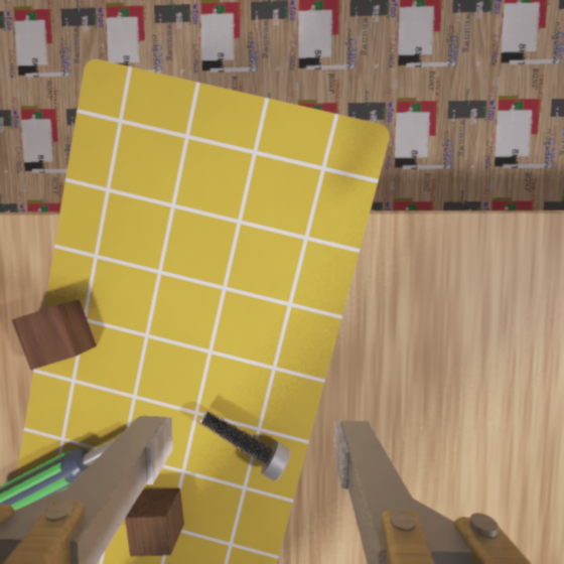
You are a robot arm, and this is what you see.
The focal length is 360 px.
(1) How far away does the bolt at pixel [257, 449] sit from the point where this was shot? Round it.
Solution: The range from the camera to the bolt at pixel [257, 449] is 24 cm.
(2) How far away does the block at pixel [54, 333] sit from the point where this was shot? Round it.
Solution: The range from the camera to the block at pixel [54, 333] is 23 cm.
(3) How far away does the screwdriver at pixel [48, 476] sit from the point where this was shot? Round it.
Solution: The range from the camera to the screwdriver at pixel [48, 476] is 25 cm.
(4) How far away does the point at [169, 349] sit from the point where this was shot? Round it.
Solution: The range from the camera to the point at [169, 349] is 25 cm.
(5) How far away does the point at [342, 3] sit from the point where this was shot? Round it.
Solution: The range from the camera to the point at [342, 3] is 82 cm.
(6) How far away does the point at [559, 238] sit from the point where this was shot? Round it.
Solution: The range from the camera to the point at [559, 238] is 23 cm.
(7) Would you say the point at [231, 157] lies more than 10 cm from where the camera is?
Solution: Yep
